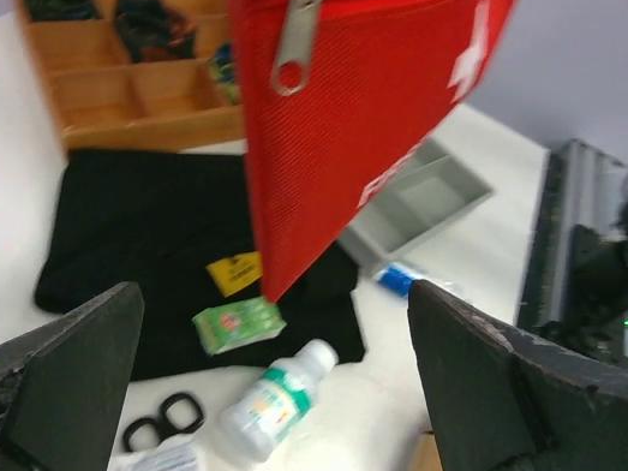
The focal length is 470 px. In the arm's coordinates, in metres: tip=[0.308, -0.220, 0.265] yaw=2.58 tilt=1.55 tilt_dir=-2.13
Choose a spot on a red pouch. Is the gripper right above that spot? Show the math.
Red pouch: pixel (372, 59)
Going straight down, the gripper lands at: (204, 458)
Error right in the image ~ 0.013 m
Error up in the image ~ 0.033 m
Image right, in the arm's axes = (cos(yaw), sin(yaw)) = (cos(2.58), sin(2.58)) = (-0.846, 0.533)
Image up, in the arm's axes = (-sin(yaw), cos(yaw)) = (-0.533, -0.846)
Move = error right * image right + error up * image up = 0.013 * (-0.846, 0.533) + 0.033 * (-0.533, -0.846) = (-0.029, -0.021) m
Goal = tip + move = (0.308, -0.220) + (-0.029, -0.021) = (0.279, -0.241) m
Length of the move = sqrt((-0.029)**2 + (-0.021)**2) = 0.036 m
Lined up (within 0.02 m)? 0.036 >= 0.02, so no
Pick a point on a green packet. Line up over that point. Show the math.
Green packet: pixel (239, 323)
Going straight down, the gripper lands at: (204, 458)
Error right in the image ~ 0.018 m
Error up in the image ~ 0.096 m
Image right, in the arm's axes = (cos(yaw), sin(yaw)) = (cos(2.58), sin(2.58)) = (-0.846, 0.533)
Image up, in the arm's axes = (-sin(yaw), cos(yaw)) = (-0.533, -0.846)
Move = error right * image right + error up * image up = 0.018 * (-0.846, 0.533) + 0.096 * (-0.533, -0.846) = (-0.066, -0.072) m
Goal = tip + move = (0.308, -0.220) + (-0.066, -0.072) = (0.242, -0.292) m
Length of the move = sqrt((-0.066)**2 + (-0.072)**2) = 0.098 m
Already lined up (within 0.02 m)? 0.098 >= 0.02, so no
